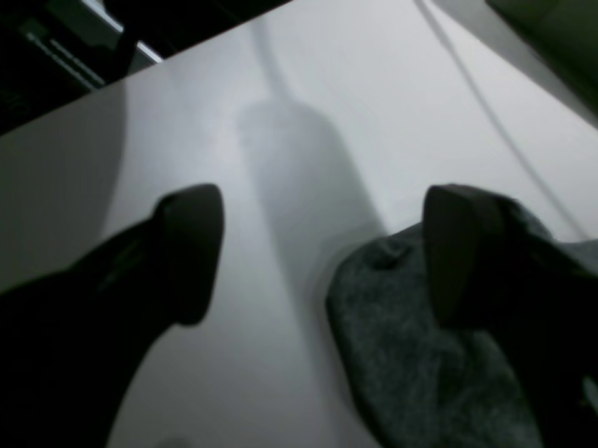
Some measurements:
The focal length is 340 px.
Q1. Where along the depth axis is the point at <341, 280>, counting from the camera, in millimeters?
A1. Around 250 mm.

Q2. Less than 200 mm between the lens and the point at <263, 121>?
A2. No.

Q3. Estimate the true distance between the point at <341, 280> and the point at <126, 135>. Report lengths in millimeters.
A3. Around 205 mm.

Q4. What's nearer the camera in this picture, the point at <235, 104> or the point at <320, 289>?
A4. The point at <320, 289>.

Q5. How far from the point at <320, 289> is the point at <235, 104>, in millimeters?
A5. Around 195 mm.

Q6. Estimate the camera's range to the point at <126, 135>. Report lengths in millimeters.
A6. Around 283 mm.

